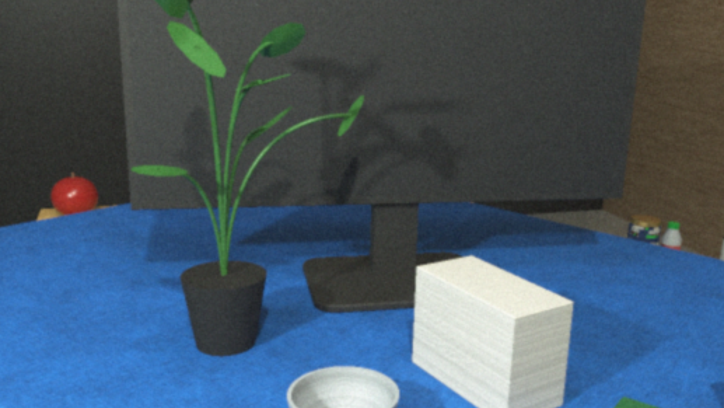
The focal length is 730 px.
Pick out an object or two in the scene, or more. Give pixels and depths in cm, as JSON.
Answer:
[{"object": "monitor", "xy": [395, 16], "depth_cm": 83.3}, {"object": "box", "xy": [492, 337], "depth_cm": 60.3}]

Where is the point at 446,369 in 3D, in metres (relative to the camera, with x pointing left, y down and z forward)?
(-0.077, 0.152, 0.666)

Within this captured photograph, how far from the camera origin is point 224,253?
72.5 cm

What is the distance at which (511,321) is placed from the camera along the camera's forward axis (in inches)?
22.80

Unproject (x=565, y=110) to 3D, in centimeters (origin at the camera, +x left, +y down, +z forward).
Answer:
(-25.5, -11.8, 89.9)

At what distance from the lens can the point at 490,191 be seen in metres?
0.909

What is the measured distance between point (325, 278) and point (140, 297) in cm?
21.4

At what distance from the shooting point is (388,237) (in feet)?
2.991

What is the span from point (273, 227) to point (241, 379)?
480 millimetres

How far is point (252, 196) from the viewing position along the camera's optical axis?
2.815 feet

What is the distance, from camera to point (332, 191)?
0.873 m

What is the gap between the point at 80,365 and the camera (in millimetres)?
706

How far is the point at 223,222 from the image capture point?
715 millimetres

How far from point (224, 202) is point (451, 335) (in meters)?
0.249
